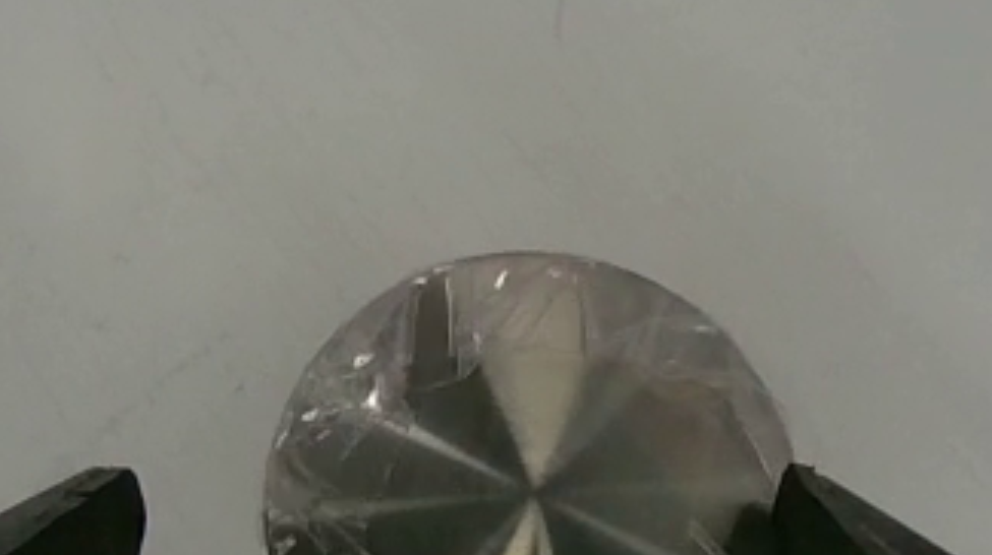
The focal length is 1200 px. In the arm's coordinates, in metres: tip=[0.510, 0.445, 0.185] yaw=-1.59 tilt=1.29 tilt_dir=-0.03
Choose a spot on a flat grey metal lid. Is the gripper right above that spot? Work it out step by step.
Flat grey metal lid: pixel (529, 510)
Where the gripper would land: (453, 501)
Offset right in the picture ≈ 0.009 m
Offset up in the picture ≈ -0.002 m
Picture right, in the arm's axes = (cos(yaw), sin(yaw)) = (cos(-1.59), sin(-1.59)) = (-0.019, -1.000)
Picture up, in the arm's axes = (-sin(yaw), cos(yaw)) = (1.000, -0.019)
Move = offset right · picture right + offset up · picture up = 0.009 · (-0.019, -1.000) + (-0.002) · (1.000, -0.019) = (-0.002, -0.009) m
New position = tip + move = (0.510, 0.445) + (-0.002, -0.009) = (0.508, 0.436) m
Length of the move = √((-0.002)² + (-0.009)²) = 0.009 m
Lined up (within 0.02 m)? 0.009 < 0.02, so yes
